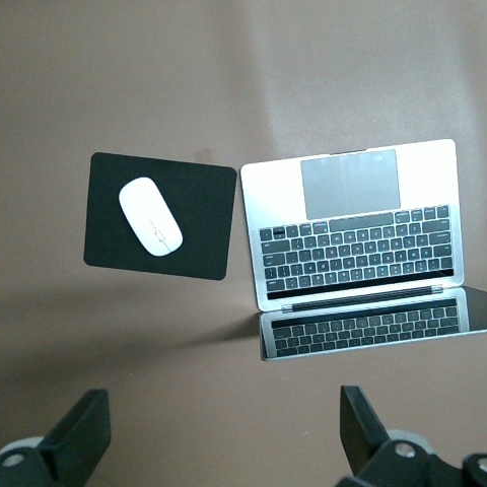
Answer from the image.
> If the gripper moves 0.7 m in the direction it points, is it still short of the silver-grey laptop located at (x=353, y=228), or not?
no
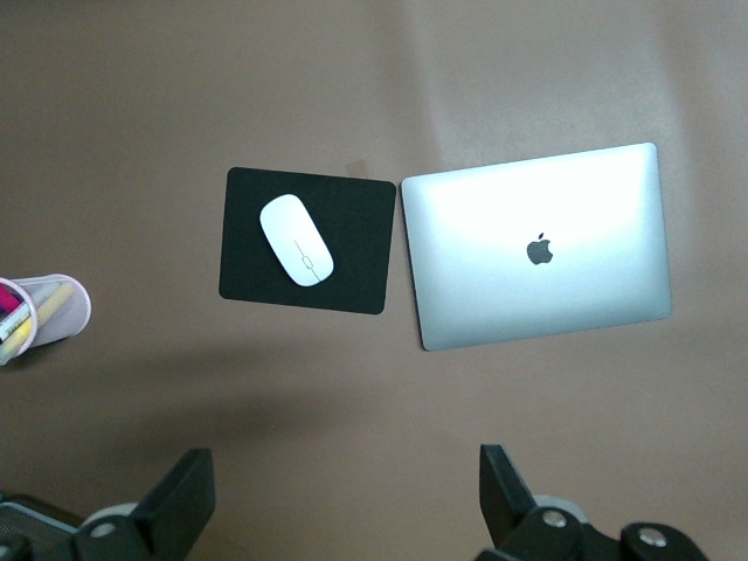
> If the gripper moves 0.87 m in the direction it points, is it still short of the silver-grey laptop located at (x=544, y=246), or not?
no
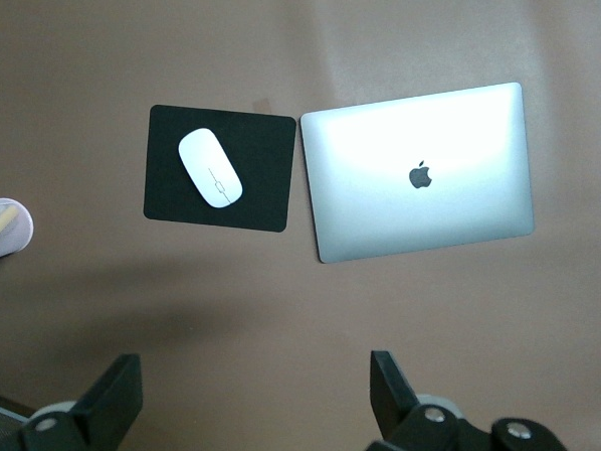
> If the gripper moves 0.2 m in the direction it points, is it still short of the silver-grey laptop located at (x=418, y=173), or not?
yes
